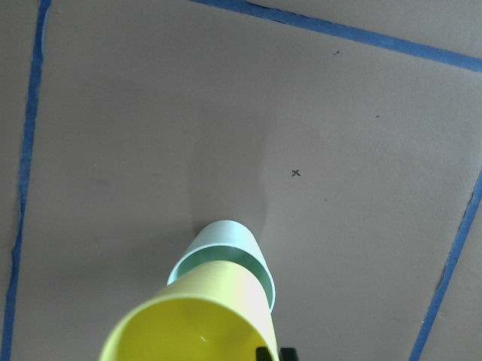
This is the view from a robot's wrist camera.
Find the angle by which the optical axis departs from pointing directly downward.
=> 12°
